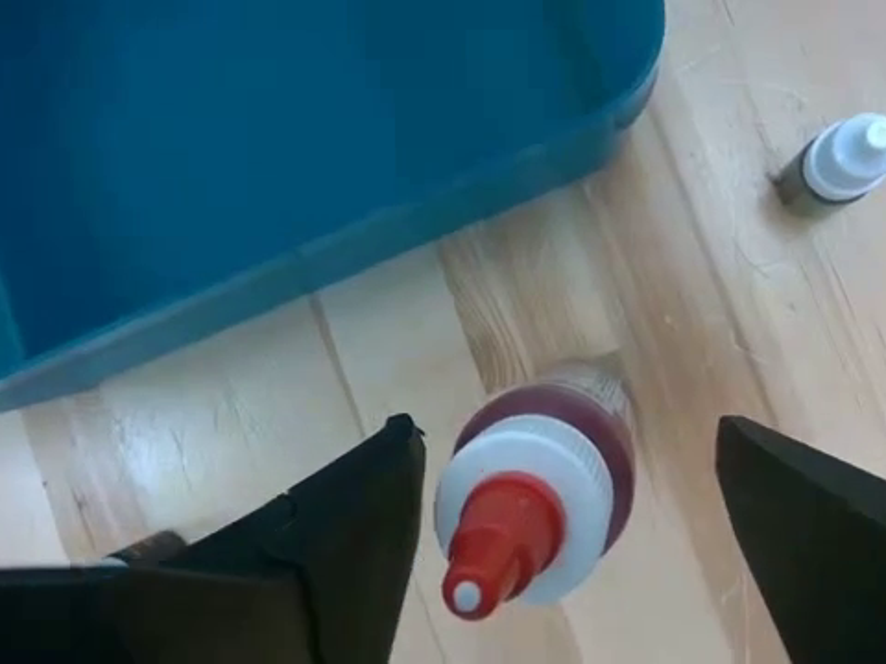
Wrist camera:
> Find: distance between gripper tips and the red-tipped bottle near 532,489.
27 millimeters
